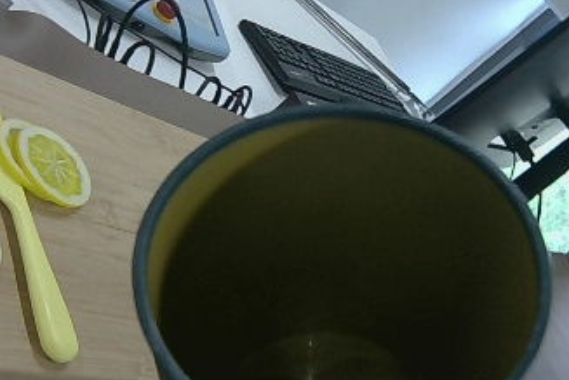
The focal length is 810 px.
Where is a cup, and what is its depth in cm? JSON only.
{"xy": [345, 305], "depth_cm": 21.8}
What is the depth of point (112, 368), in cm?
43.7
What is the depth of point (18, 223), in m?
0.44
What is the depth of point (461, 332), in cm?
19.3
